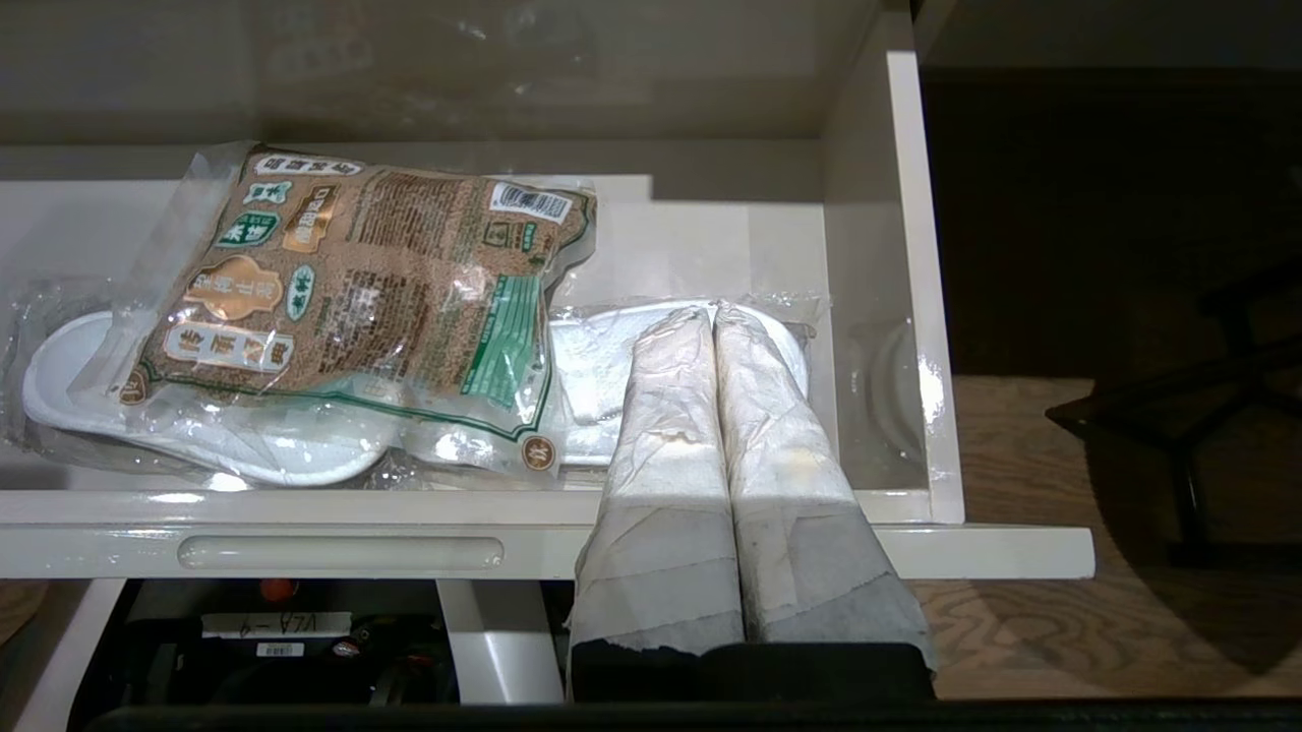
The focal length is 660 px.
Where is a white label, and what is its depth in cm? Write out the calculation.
Location: (517, 199)
Opposite edges: (492, 195), (569, 210)
Apparent size = √((569 − 492)² + (210 − 195)²) = 78 px
True size ≈ 5.3 cm
Distance from the camera = focal length × true size ÷ apparent size = 660 × 5.3 ÷ 78 = 44.8 cm
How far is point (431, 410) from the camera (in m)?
0.390
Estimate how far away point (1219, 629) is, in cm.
81.0
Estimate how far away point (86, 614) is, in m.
0.553
